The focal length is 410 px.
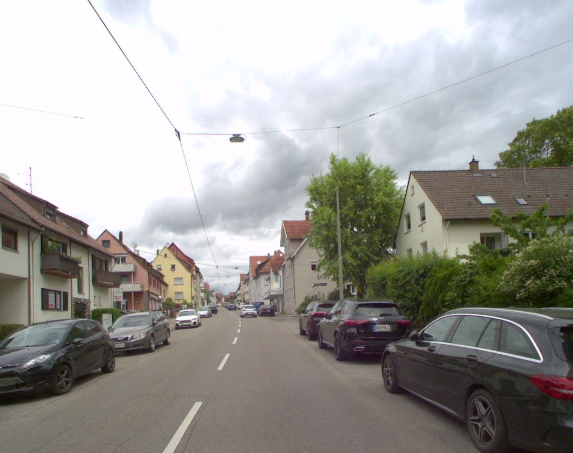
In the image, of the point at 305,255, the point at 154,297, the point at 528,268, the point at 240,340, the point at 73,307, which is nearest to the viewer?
the point at 528,268

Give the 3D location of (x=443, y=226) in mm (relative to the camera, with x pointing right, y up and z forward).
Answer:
(10196, -103, 27635)

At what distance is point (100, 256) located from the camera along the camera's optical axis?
110 feet

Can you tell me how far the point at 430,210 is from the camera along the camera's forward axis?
29.6m

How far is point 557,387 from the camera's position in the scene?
3.25 meters

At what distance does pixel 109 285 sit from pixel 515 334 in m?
33.5

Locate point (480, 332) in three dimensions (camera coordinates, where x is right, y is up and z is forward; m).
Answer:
(2.18, -1.18, 4.60)

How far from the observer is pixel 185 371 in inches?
344

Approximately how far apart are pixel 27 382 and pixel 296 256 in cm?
4463

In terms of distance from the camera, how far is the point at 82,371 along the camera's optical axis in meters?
8.27

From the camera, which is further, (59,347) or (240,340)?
(240,340)

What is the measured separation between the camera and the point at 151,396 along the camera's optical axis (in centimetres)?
642

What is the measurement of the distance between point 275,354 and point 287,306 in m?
46.0

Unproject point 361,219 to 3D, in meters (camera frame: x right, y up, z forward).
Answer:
(6.11, 0.44, 34.46)

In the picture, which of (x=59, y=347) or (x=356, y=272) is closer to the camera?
(x=59, y=347)

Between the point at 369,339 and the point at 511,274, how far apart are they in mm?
3676

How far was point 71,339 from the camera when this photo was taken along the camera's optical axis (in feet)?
26.8

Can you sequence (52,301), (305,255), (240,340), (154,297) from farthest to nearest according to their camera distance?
1. (154,297)
2. (305,255)
3. (52,301)
4. (240,340)

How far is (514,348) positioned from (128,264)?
60.7 meters

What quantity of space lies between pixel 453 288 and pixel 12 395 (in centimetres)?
1262

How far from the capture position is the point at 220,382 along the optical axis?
23.8ft

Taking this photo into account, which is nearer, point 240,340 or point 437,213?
point 240,340

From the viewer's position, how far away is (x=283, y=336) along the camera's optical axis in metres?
17.9
